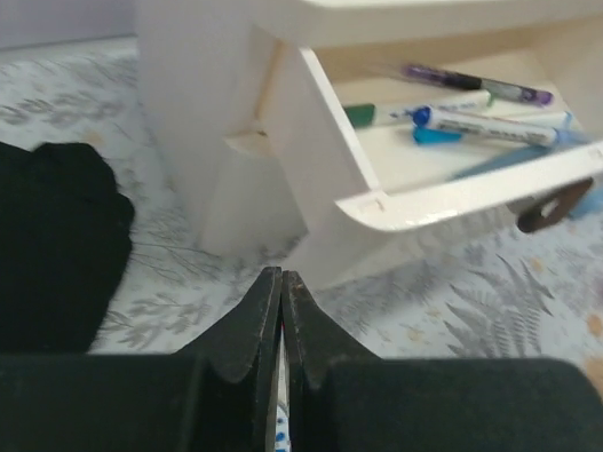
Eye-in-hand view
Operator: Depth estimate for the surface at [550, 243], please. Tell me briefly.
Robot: The surface at [550, 243] sits 49.1 centimeters from the camera.
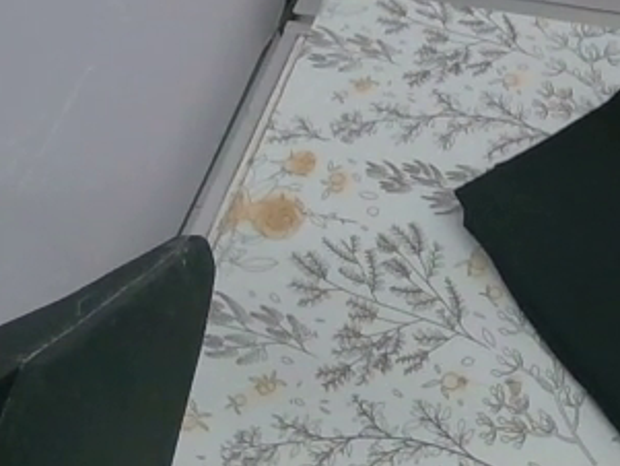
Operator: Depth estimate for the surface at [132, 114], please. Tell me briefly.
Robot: The surface at [132, 114] sits 45.3 centimeters from the camera.
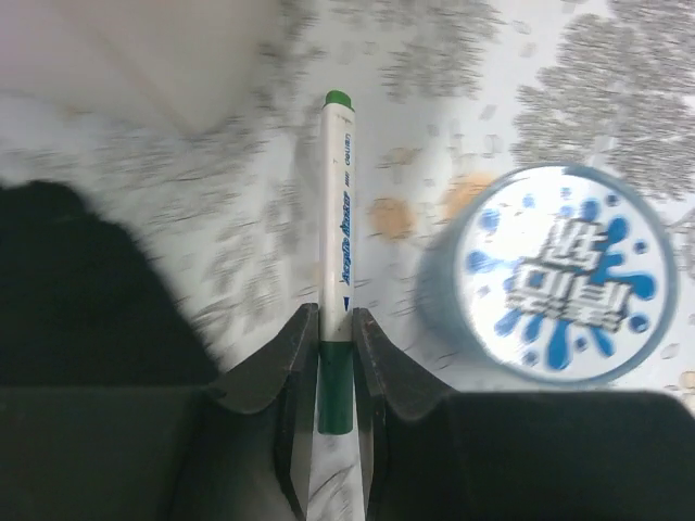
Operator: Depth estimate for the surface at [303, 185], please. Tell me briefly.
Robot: The surface at [303, 185] sits 19.5 centimeters from the camera.
